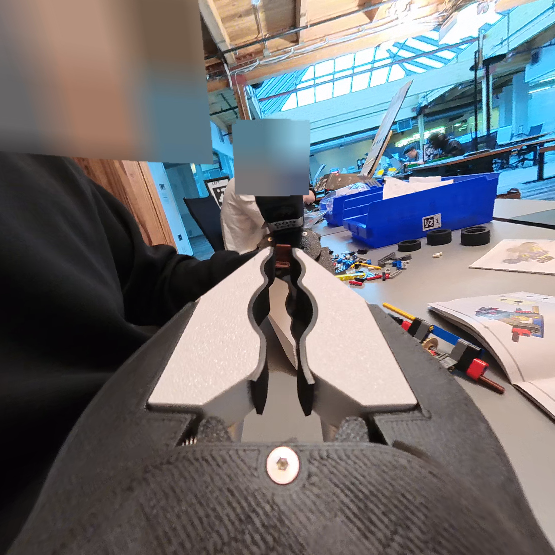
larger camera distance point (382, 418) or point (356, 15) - point (356, 15)
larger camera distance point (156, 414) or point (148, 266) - point (148, 266)
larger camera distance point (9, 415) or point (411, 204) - point (411, 204)
